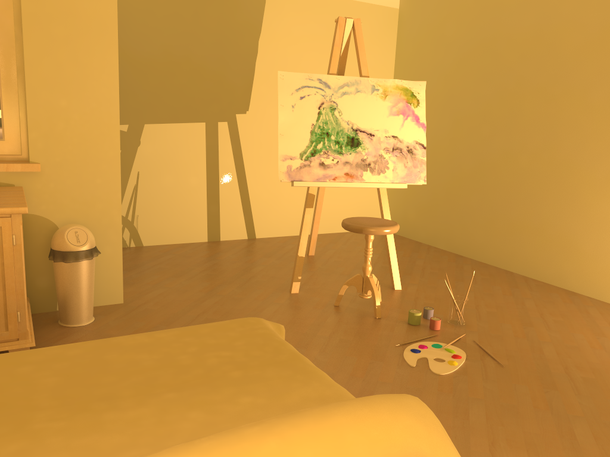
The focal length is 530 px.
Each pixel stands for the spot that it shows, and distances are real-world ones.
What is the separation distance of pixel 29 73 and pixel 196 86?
76.1 inches

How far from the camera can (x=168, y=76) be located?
4.41 m

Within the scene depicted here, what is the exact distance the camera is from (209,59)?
179 inches

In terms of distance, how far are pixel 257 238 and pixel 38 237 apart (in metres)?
2.41

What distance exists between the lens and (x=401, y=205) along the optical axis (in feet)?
18.1

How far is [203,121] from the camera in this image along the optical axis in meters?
4.62

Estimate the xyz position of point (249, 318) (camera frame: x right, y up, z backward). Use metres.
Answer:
(-0.20, -0.32, -1.88)

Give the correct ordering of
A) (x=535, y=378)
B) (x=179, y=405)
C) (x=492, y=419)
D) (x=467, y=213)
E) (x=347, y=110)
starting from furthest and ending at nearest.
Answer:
1. (x=467, y=213)
2. (x=347, y=110)
3. (x=535, y=378)
4. (x=492, y=419)
5. (x=179, y=405)

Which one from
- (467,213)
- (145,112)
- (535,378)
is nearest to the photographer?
(535,378)

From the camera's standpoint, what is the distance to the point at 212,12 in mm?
4478

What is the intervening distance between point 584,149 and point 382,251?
184cm

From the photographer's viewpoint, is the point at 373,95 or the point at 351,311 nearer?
the point at 351,311

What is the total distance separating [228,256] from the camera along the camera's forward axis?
4.37 meters

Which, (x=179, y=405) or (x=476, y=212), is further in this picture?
(x=476, y=212)

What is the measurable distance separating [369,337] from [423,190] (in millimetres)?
2683

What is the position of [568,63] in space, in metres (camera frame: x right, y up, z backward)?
(1.89, 1.19, -3.81)

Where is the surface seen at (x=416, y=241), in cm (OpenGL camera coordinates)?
(112, -13, -532)

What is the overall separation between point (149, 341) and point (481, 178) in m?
3.62

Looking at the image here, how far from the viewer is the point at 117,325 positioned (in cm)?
285

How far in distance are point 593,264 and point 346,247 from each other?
2.03m

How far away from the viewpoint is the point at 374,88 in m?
3.60

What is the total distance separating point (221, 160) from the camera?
15.7 feet

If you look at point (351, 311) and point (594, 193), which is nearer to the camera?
point (351, 311)
